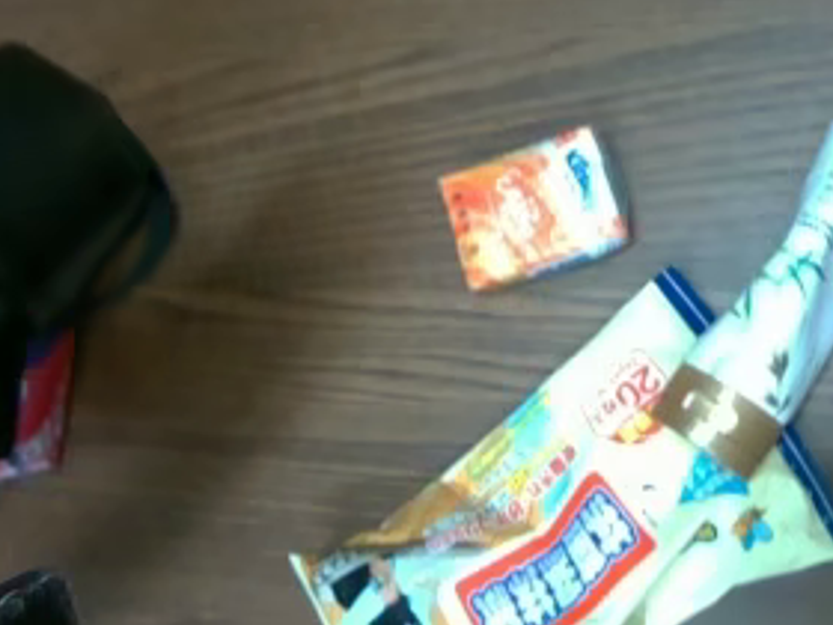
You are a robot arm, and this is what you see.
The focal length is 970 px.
Is the left half of the image free of the snack pouch? yes
With the camera held level facing south, which way from centre lies the snack pouch, west or east? west
